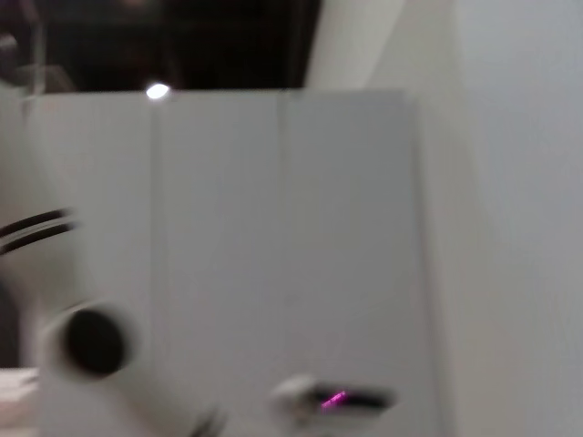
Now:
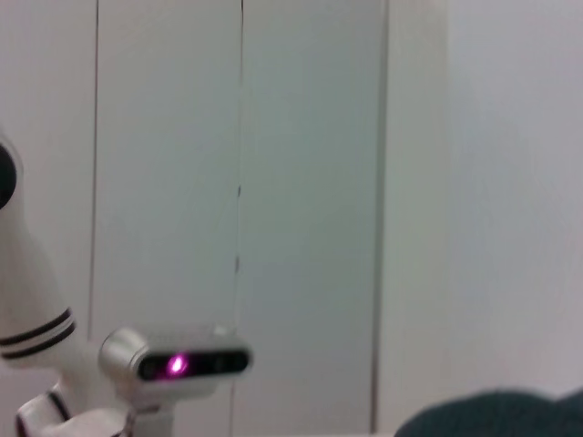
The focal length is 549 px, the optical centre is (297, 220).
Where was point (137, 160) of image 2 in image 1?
[192, 281]
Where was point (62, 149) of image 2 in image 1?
[125, 275]
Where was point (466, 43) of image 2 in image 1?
[492, 167]
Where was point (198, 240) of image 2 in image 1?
[249, 356]
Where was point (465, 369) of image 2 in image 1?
out of view
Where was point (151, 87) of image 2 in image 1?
[204, 213]
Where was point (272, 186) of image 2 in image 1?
[319, 298]
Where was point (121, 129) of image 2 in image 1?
[178, 253]
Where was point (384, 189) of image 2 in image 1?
[430, 298]
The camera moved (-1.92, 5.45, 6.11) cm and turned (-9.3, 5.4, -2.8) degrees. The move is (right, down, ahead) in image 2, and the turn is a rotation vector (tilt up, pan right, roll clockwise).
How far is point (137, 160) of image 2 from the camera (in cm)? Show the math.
In image 1: (192, 281)
Lens distortion: small
Corrected for the turn = (192, 281) rotated by (9.3, -5.4, 2.8) degrees = (137, 185)
Shift in y = 185 - 160 = 25 px
Pixels from centre = 185 - 220 = -35 px
Depth = (focal length × move down - pixels from centre × move ahead) / shift = (549 × 5.45 - (-35) × 6.11) / 25 = (2992.05 - (-213.85)) / 25 = 3205.9 / 25 = 128.2 cm
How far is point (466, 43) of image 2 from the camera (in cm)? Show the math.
In image 1: (492, 167)
Lens distortion: small
Corrected for the turn = (492, 167) rotated by (9.3, -5.4, 2.8) degrees = (444, 86)
Shift in y = 86 - 43 = 43 px
Pixels from centre = 86 - 220 = -134 px
Depth = (focal length × move down - pixels from centre × move ahead) / shift = (549 × 5.45 - (-134) × 6.11) / 43 = (2992.05 - (-818.74)) / 43 = 3810.79 / 43 = 88.6 cm
